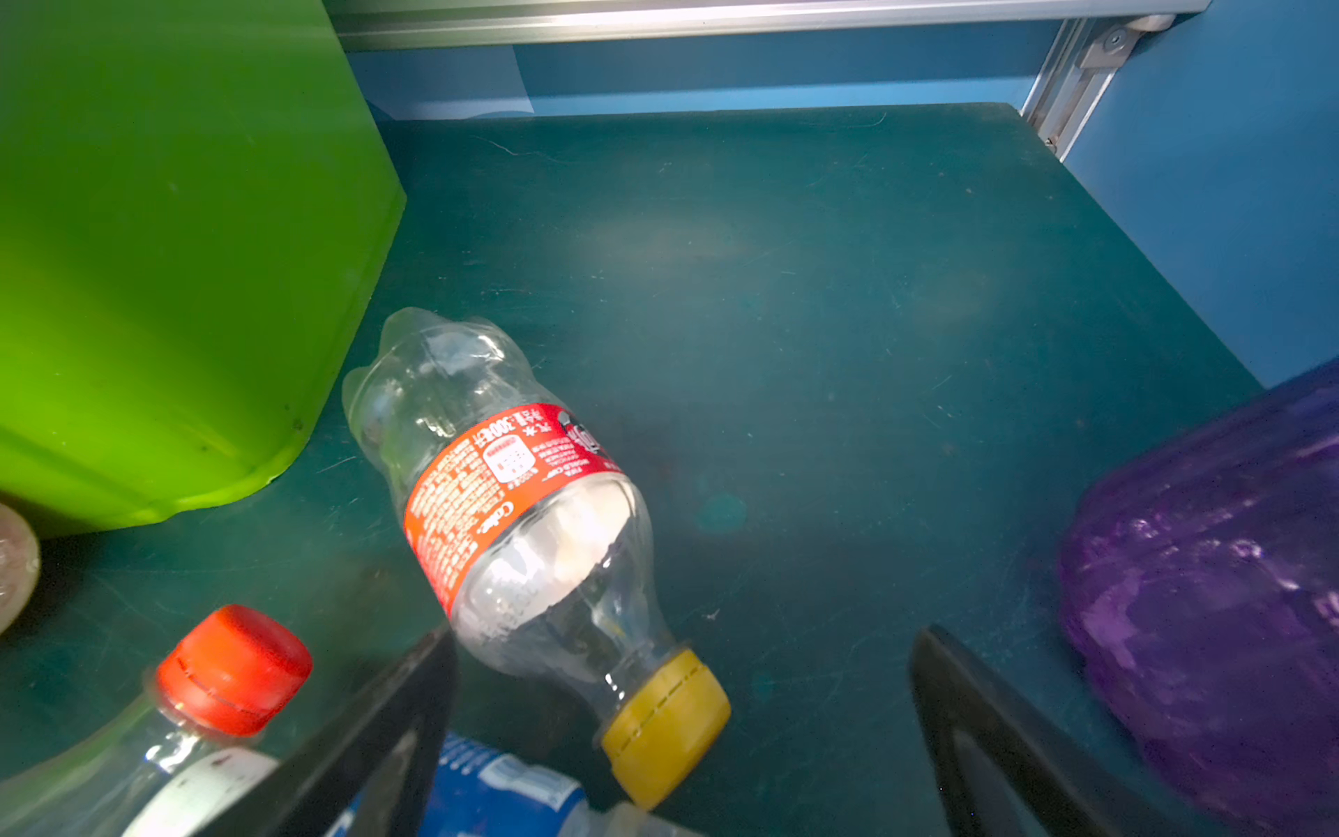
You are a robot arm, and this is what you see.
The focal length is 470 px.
Assuming the axes x right, y forward, z up, what is the location of the red label in m relative to the camera? (-0.039, 0.125, -0.018)
